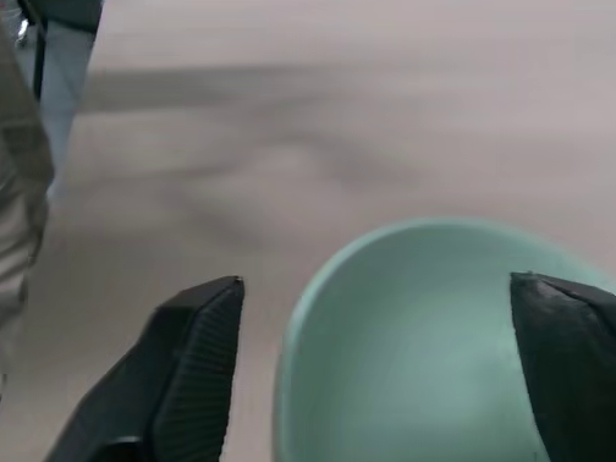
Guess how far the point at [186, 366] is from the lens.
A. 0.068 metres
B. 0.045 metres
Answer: A.
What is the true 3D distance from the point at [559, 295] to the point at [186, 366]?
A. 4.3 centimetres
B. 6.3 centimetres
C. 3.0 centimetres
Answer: B.
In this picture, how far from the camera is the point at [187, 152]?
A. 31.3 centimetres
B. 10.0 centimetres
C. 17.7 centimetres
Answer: A.
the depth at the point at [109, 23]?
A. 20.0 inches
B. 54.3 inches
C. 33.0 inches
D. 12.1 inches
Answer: A.
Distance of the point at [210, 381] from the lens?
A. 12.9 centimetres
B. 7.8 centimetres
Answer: B.
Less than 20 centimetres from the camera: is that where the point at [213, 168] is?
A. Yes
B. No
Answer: B.
